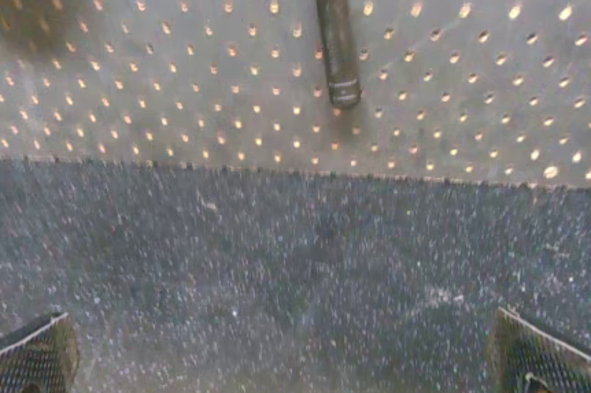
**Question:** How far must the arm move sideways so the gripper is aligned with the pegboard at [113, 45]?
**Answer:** The side offset from the fingertips to the pegboard works out to 4.3 inches left.

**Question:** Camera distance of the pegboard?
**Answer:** The distance between the lens and the pegboard is 11.0 inches.

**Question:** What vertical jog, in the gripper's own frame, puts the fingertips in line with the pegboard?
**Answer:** In the end effector frame, the vertical misalignment between the approach axis and the pegboard is 0.6 inches up.

